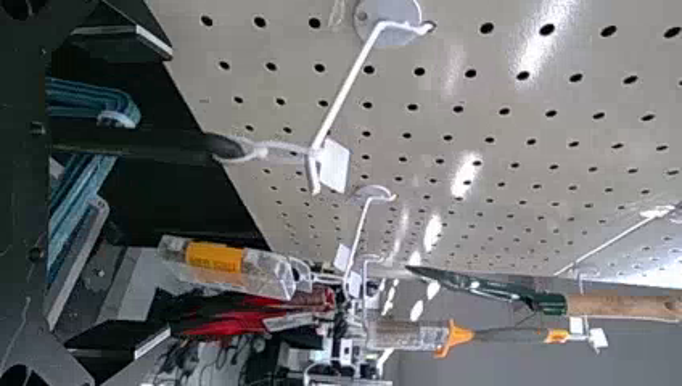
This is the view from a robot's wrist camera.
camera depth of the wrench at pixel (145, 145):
13 cm.
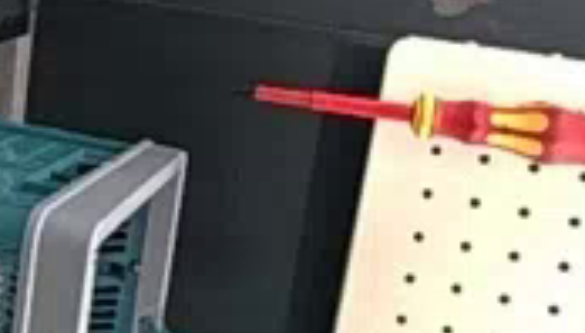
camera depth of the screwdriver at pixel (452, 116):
42 cm.
